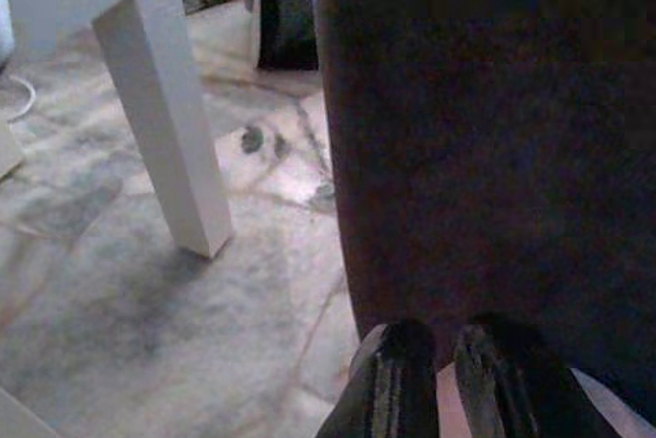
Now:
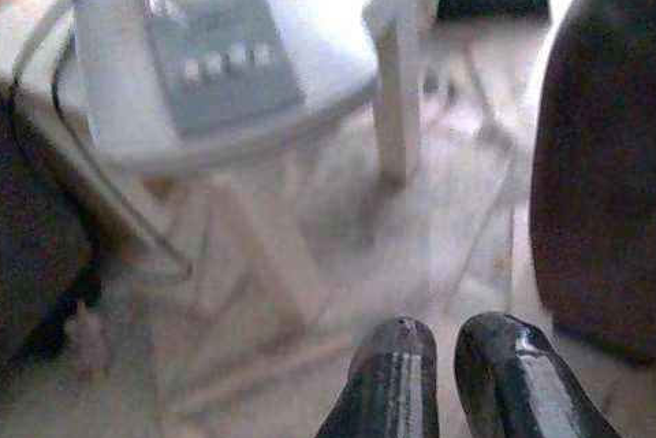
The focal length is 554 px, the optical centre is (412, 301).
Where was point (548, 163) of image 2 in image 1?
[363, 183]
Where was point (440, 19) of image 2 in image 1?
[264, 70]
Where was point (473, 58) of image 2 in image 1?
[307, 111]
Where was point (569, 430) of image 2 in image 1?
on the gripper
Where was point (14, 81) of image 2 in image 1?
out of view
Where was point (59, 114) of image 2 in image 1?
out of view
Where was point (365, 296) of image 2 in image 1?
[136, 434]
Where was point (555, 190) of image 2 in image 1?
[385, 241]
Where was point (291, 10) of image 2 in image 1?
out of view
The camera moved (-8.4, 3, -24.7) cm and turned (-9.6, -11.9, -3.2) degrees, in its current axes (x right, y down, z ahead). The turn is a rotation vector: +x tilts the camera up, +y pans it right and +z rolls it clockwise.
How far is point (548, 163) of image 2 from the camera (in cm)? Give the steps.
Match in image 1: (363, 183)
Lens distortion: small
Corrected for the turn = (363, 183) rotated by (9.6, 11.9, 3.2) degrees = (489, 81)
Disparity in y = 81 - 163 = -82 px
Pixels from centre = 81 - 301 = -220 px
Depth = (focal length × move down - pixels from centre × move ahead) / disparity = (554 × 3 - (-220) × (-24.7)) / (-82) = (1662 - 5434) / (-82) = -3772 / (-82) = 46.0 cm
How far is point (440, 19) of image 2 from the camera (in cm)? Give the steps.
Match in image 1: (264, 70)
Lens distortion: small
Corrected for the turn = (264, 70) rotated by (9.6, 11.9, 3.2) degrees = (391, -44)
Disparity in y = -44 - 19 = -63 px
Pixels from centre = -44 - 301 = -345 px
Depth = (focal length × move down - pixels from centre × move ahead) / disparity = (554 × 3 - (-345) × (-24.7)) / (-63) = (1662 - 8521.5) / (-63) = -6859.5 / (-63) = 108.9 cm
